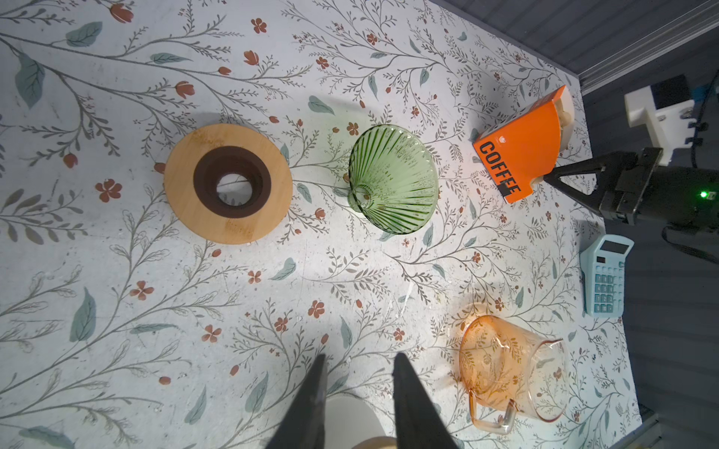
Gripper needs to go left or right to reach the pitcher? Tell me briefly. -> From what I can see, right.
Tool tip moves 27cm along its heading. Still short of the pitcher afterwards? Write 1 for yes and 0 for no. -> 0
